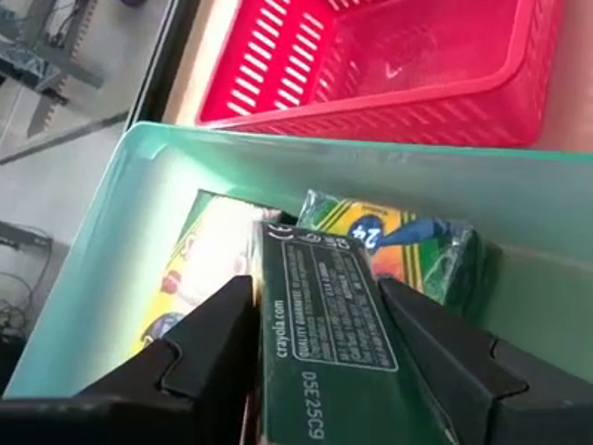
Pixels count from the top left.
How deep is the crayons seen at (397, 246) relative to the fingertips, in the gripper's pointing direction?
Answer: ~5.3 cm
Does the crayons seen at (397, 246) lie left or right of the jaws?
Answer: Right
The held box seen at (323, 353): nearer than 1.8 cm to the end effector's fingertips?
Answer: Nope
